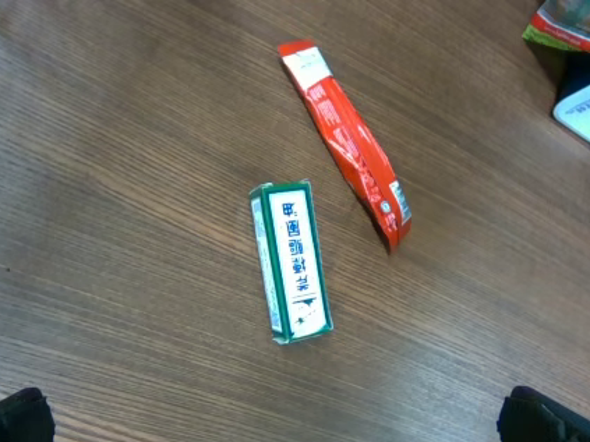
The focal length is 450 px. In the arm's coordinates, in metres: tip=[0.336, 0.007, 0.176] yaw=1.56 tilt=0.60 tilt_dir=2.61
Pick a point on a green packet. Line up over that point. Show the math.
Green packet: at (282, 207)
Going straight down, the gripper lands at: (175, 323)
Gap right in the picture ≈ 0.058 m
Gap up in the picture ≈ 0.071 m
Picture right, in the arm's axes = (cos(yaw), sin(yaw)) = (cos(1.56), sin(1.56)) = (0.011, 1.000)
Picture up, in the arm's axes = (-sin(yaw), cos(yaw)) = (-1.000, 0.011)
Move = gap right × picture right + gap up × picture up = 0.058 × (0.011, 1.000) + 0.071 × (-1.000, 0.011) = (-0.070, 0.059) m
Target = tip + move = (0.336, 0.007) + (-0.070, 0.059) = (0.266, 0.066) m
Length of the move = √((-0.070)² + 0.059²) = 0.092 m
Lined up before the move (within 0.02 m)? 0.092 ≥ 0.02, so no
